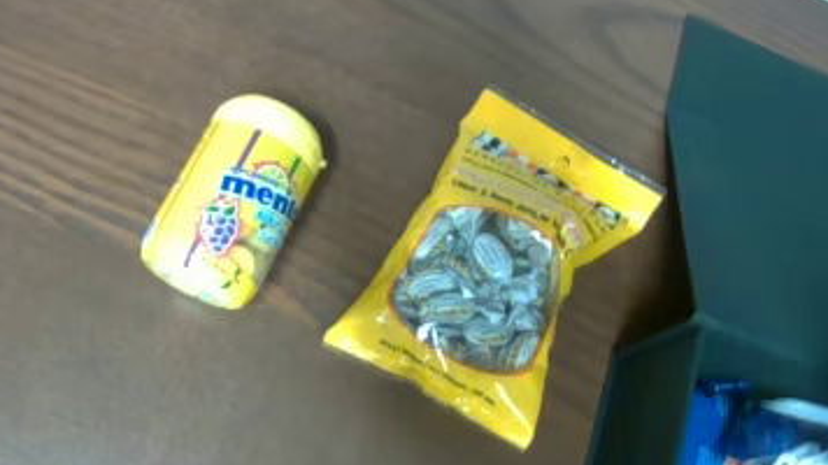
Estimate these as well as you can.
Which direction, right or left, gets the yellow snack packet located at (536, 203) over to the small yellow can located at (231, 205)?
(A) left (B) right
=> A
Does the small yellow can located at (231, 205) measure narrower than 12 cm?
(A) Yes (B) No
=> A
